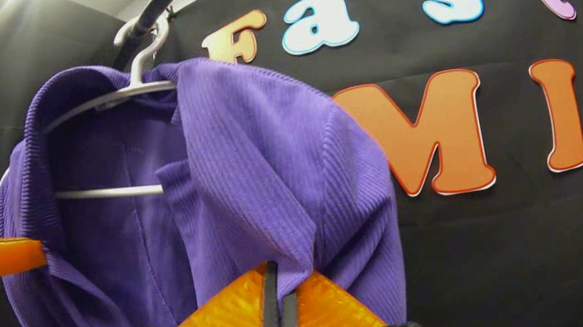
What distance is the surface at [501, 143] from the camera at in centimetres? Answer in a sentence.
Looking through the camera, the surface at [501, 143] is about 48.6 centimeters away.
Where along the depth axis is the surface at [272, 206], counting from the camera in centimetres? Answer in a sentence.
From the viewpoint of this photo, the surface at [272, 206] is 13.2 centimeters away.
Which object, the surface at [351, 270] or the surface at [157, 91], has more distance to the camera? Answer in a sentence.
In terms of distance to the camera, between the surface at [351, 270] and the surface at [157, 91] the larger belongs to the surface at [157, 91].
Measure how much further back the surface at [305, 26] is relative to the surface at [412, 83]. I need it in centimetres. Answer in a sentence.
The additional distance from the camera to the surface at [305, 26], beyond the surface at [412, 83], is 15.0 centimeters.
Depth of the surface at [478, 172] from the viewer in centimetres? Tell me briefly.
The surface at [478, 172] sits 51.5 centimeters from the camera.
Could you work out the distance between the surface at [478, 172] and the surface at [501, 143] in centimetres? Answer in a sentence.
The distance of the surface at [478, 172] from the surface at [501, 143] is about 10.1 centimeters.
